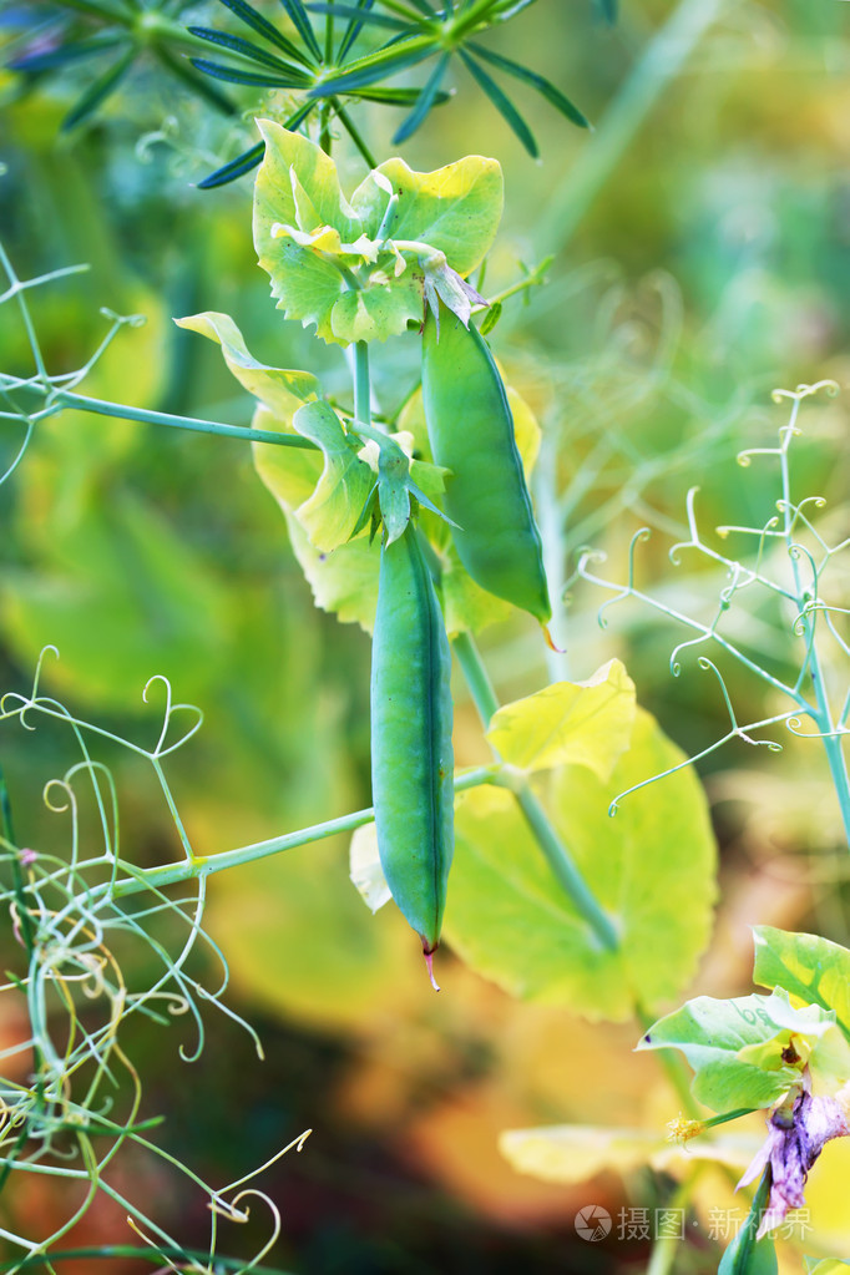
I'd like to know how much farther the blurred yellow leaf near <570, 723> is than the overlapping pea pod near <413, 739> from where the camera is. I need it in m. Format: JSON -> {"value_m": 0.036}
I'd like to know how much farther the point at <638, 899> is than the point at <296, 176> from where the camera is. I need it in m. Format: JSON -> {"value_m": 0.092}
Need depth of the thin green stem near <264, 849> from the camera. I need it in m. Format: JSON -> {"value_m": 0.231}
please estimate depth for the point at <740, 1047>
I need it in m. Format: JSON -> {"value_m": 0.228}
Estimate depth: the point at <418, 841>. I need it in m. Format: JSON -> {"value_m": 0.226}
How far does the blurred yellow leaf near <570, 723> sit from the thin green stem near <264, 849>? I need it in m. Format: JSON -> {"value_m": 0.061}
